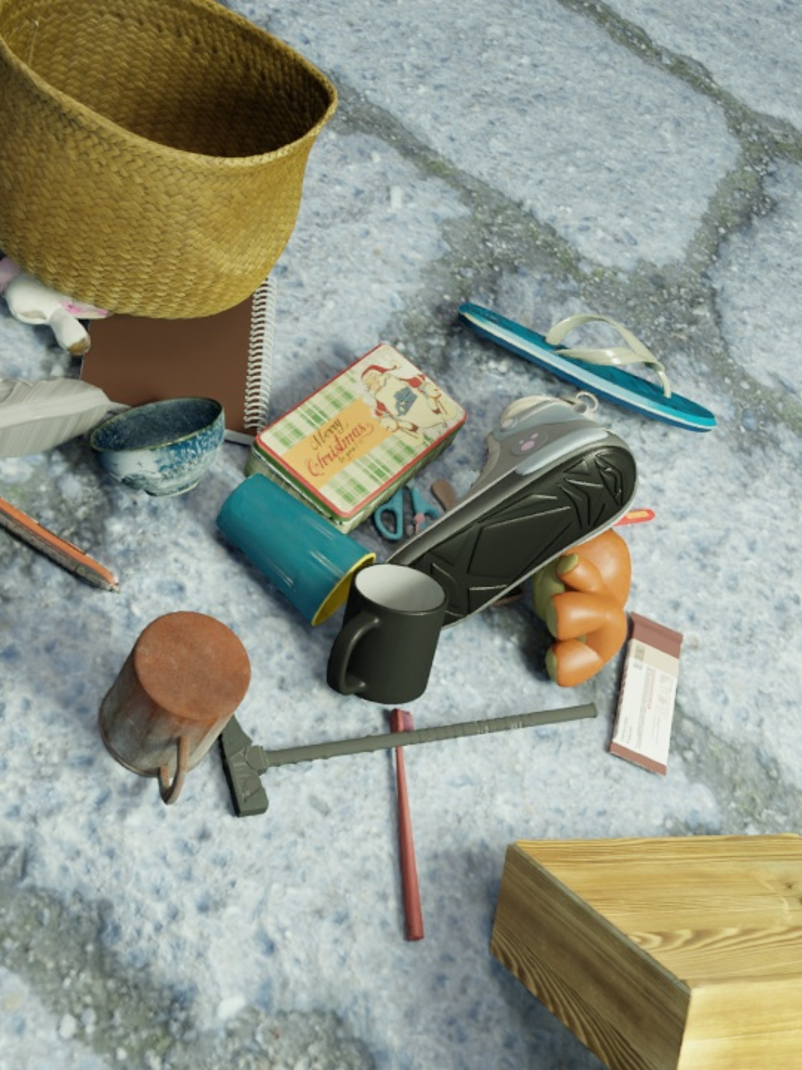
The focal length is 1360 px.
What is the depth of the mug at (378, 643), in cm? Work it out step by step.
Edges: (405, 566), (369, 701)
Physical size across the view: about 11.1 cm
Size in the image = sqrt((405 - 369)^2 + (701 - 566)^2) = 140 px
Distance from the camera = focal length * physical size / size in the image = 1360 * 11.1 / 140 = 107.8 cm
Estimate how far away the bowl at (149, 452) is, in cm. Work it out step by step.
Edges: (88, 440), (224, 440)
Physical size across the view: about 11.3 cm
Size in the image = 224 - 88 = 136 px
Distance from the camera = focal length * physical size / size in the image = 1360 * 11.3 / 136 = 113.0 cm
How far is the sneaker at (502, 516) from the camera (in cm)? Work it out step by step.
Edges: (444, 623), (627, 445)
Physical size across the view: about 22.3 cm
Size in the image = sqrt((627 - 444)^2 + (623 - 445)^2) = 255 px
Distance from the camera = focal length * physical size / size in the image = 1360 * 22.3 / 255 = 118.9 cm
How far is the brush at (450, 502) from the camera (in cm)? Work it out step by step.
Edges: (432, 482), (511, 602)
Physical size across the view: about 13.2 cm
Size in the image = sqrt((511 - 432)^2 + (602 - 482)^2) = 144 px
Distance from the camera = focal length * physical size / size in the image = 1360 * 13.2 / 144 = 124.7 cm
